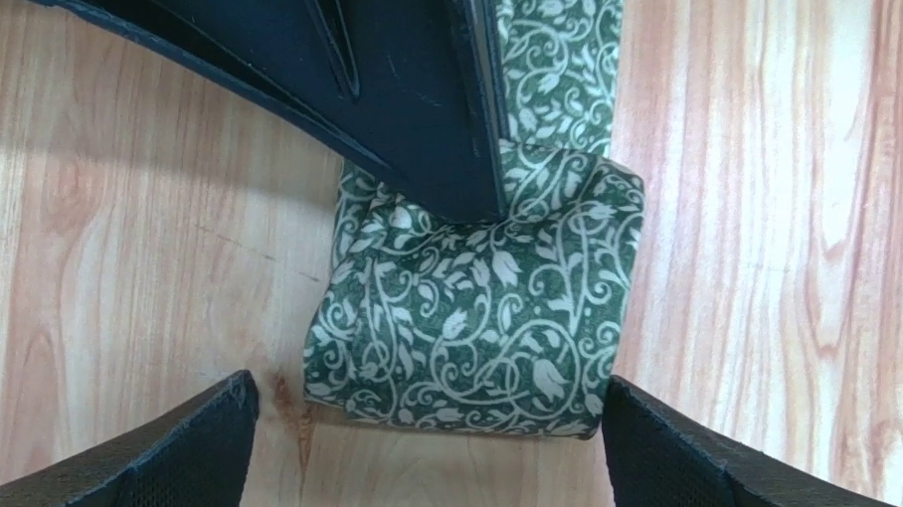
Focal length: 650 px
How far does the small roll seen at (x=475, y=306) sit from the gripper fingertips? Answer: ~33 mm
